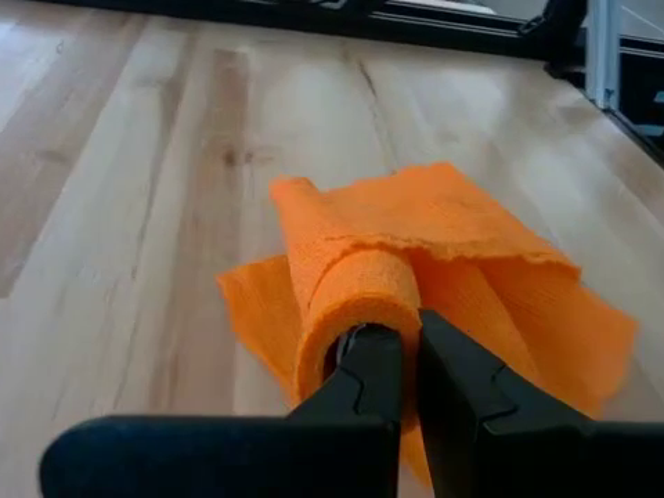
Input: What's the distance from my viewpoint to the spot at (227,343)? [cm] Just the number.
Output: 18.0
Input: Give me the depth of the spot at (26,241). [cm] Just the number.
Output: 20.5
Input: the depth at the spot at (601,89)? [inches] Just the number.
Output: 16.1
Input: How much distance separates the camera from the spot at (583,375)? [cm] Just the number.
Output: 17.9
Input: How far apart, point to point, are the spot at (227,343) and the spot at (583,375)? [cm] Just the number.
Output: 14.6
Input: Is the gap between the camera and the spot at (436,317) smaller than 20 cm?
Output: Yes
